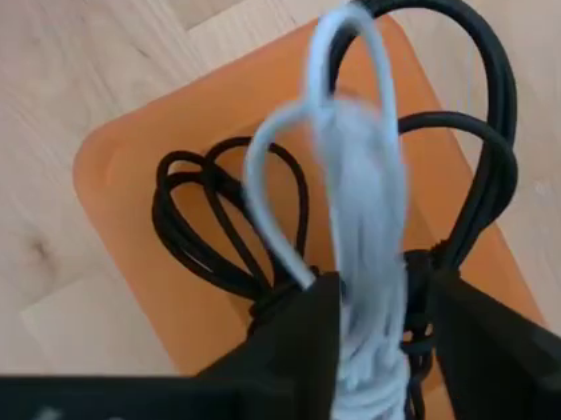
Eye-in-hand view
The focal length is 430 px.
**Question:** distance camera the tray seen at [112, 172]
(Unit: millimeters) Answer in a sentence.
**Answer:** Along the camera's viewing axis, the tray seen at [112, 172] is 213 mm out.

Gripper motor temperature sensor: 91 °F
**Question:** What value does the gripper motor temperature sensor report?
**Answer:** The gripper motor temperature sensor reports 91 °F.

**Question:** Between the surface at [186, 283] and the surface at [464, 219], what's closest to the camera? Answer in a sentence.
**Answer:** Of the two, the surface at [186, 283] and the surface at [464, 219], the one nearest the camera is the surface at [464, 219].

**Question:** How far away from the viewer does the surface at [123, 188] sit? (Unit: millimeters) Answer in a sentence.
**Answer:** The z-distance from the camera to the surface at [123, 188] is 214 mm.

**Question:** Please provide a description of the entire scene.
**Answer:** A bundled white cord is held between dark gripper fingers in the foreground and appears somewhat blurred. Behind it, bundled black cords rest on an orange, round-cornered object that resembles a tray or a lid. The orange object lies on a light wood-patterned surface.

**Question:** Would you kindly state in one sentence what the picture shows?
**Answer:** The picture shows a bundled white cord at a dark gripper, above black cords lying on an orange object on a light wood-patterned surface.

